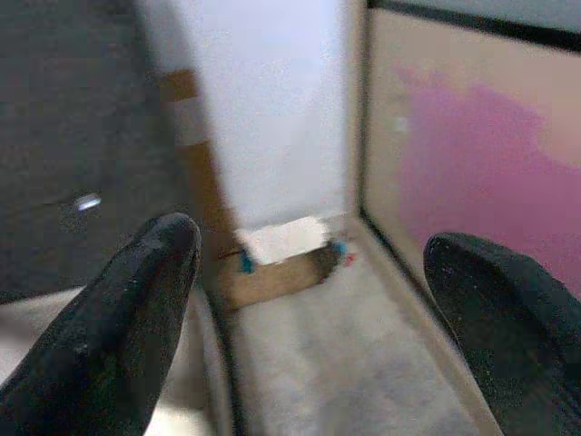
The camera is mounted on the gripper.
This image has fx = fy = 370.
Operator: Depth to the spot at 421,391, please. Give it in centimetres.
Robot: 84.0 cm.
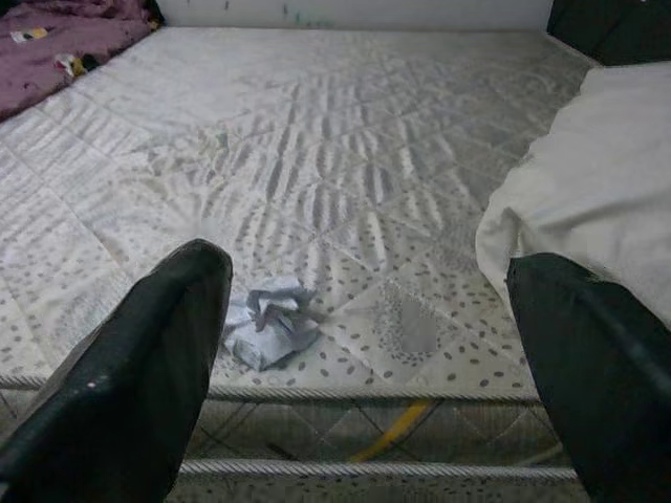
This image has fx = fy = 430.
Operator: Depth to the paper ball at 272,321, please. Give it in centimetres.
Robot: 36.5 cm.
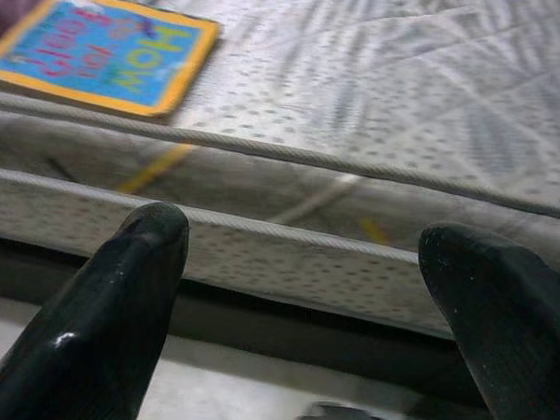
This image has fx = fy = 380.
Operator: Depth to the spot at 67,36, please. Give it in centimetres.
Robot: 38.3 cm.
